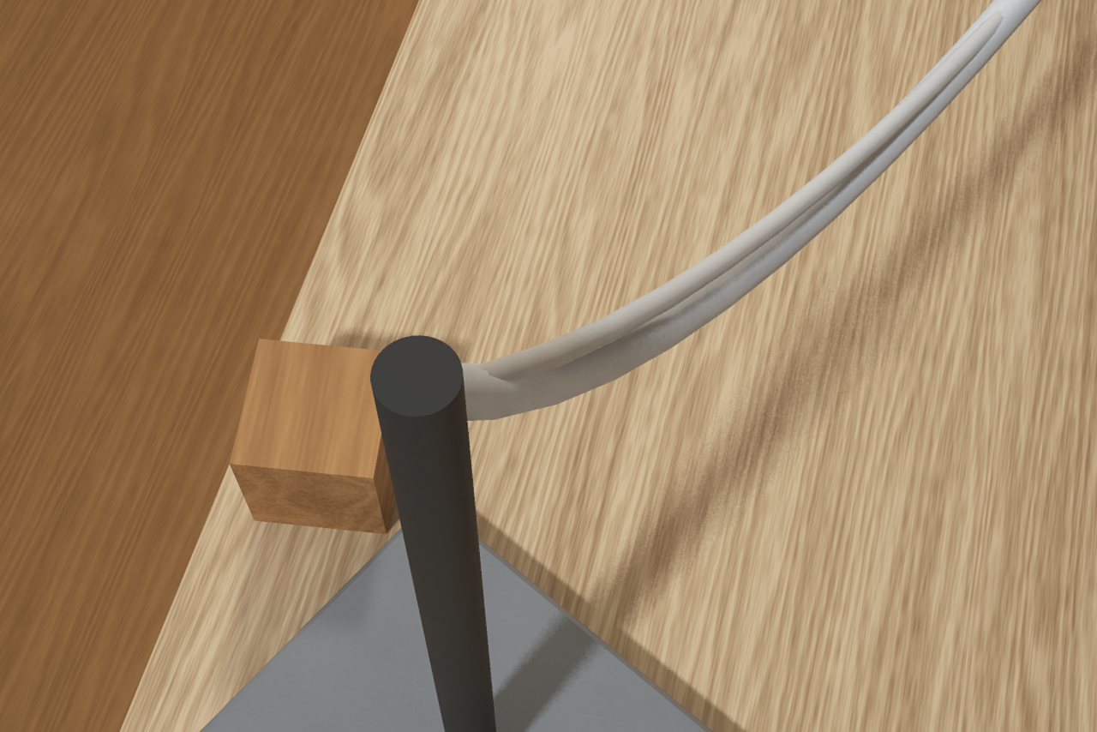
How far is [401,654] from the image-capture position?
407mm

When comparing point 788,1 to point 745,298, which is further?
point 788,1

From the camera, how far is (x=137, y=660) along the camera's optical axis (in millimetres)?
1248

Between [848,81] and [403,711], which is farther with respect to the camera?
[848,81]

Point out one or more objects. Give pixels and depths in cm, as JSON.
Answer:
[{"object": "cube", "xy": [313, 439], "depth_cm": 41.1}]

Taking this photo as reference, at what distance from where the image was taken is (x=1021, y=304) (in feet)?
1.58

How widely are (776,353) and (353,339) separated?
13.9 centimetres

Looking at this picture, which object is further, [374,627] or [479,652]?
[374,627]

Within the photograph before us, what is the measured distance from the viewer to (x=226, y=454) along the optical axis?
4.410 feet

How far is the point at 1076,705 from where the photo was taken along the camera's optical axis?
41.7 cm

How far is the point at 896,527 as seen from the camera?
44.3cm

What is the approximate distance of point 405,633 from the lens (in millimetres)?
410

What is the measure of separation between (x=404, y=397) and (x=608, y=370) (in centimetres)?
6.6

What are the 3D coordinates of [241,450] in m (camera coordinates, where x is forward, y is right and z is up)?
(0.409, -0.087, -0.024)

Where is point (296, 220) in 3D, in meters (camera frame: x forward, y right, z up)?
(1.473, -0.259, 0.149)

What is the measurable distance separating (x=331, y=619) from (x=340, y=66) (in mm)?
1239

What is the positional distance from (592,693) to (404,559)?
0.07 m

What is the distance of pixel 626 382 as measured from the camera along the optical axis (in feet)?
1.53
